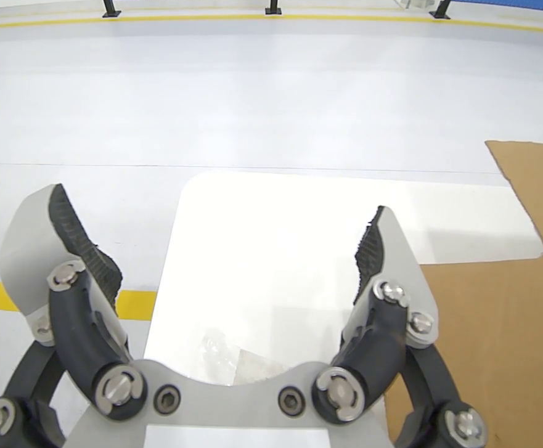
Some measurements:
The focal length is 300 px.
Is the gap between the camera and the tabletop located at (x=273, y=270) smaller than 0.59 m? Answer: yes
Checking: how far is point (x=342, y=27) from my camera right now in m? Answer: The camera sees point (x=342, y=27) at a depth of 2.29 m.
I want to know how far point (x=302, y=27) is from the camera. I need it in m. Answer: Point (x=302, y=27) lies at roughly 2.24 m from the camera.
